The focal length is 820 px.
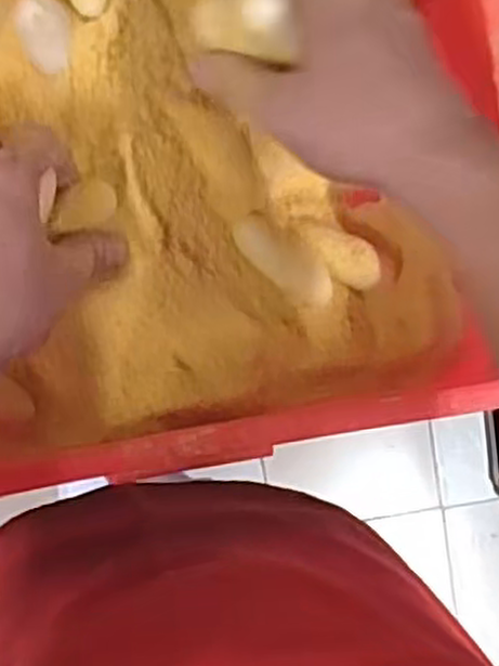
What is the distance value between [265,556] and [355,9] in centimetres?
26.8

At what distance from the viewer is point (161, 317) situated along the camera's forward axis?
1.556 ft

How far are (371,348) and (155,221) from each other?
0.16 metres

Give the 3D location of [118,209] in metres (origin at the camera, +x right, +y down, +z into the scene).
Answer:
(-0.076, -0.067, 0.471)

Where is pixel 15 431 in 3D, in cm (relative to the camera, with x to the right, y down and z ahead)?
(-13.9, 5.9, 47.1)

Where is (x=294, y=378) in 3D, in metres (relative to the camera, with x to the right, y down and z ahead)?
(0.026, 0.030, 0.515)

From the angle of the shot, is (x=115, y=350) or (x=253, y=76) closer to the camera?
(x=253, y=76)

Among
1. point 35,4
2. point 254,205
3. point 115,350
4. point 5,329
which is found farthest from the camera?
point 254,205

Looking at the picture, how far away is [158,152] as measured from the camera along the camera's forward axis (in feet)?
1.60

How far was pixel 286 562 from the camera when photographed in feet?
1.40

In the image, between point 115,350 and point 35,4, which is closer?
point 35,4

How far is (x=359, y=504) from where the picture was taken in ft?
4.83

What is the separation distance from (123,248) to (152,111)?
0.09 metres

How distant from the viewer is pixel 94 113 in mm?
470

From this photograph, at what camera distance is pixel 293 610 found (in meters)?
0.35

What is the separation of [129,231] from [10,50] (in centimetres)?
11.8

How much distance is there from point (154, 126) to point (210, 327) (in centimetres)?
12.0

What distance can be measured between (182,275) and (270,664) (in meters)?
0.25

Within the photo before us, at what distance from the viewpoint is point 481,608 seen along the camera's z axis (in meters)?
1.47

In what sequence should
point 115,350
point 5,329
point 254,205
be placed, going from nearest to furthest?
1. point 5,329
2. point 115,350
3. point 254,205

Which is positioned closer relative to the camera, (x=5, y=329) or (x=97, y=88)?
(x=5, y=329)

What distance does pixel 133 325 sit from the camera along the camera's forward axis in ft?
1.54

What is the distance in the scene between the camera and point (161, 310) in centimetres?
47.4
